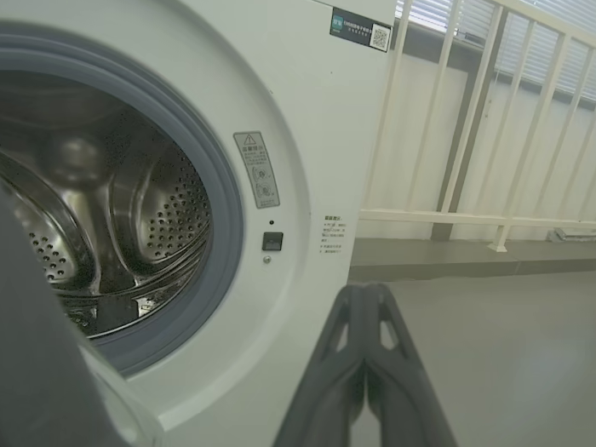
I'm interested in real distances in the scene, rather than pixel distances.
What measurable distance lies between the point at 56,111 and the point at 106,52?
0.318 m

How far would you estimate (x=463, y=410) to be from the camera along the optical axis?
85.9 cm

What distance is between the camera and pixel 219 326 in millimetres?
474

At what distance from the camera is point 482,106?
4.234 feet

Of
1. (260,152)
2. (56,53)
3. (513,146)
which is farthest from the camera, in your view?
(513,146)

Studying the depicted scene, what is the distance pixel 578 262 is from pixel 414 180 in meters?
0.814

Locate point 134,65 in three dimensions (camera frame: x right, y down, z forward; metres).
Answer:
(-0.126, -0.123, 0.351)

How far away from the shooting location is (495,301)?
1326mm

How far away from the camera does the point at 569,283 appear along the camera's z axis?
1.505 metres

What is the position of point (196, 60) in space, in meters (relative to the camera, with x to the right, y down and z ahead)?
(-0.082, -0.133, 0.360)

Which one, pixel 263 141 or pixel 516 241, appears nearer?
pixel 263 141

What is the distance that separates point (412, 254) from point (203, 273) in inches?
45.55

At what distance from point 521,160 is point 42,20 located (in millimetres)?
1451

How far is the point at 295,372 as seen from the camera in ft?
1.675

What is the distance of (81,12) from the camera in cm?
32.4

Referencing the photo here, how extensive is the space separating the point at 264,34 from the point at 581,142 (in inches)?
61.24

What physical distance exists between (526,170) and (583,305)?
526 mm

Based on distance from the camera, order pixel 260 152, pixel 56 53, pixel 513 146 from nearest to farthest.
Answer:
pixel 56 53, pixel 260 152, pixel 513 146

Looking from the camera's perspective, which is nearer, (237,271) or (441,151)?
(237,271)

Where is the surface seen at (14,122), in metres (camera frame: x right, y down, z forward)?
(-0.362, -0.131, 0.599)

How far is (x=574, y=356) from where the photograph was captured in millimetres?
1065

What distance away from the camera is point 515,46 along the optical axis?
1.240m
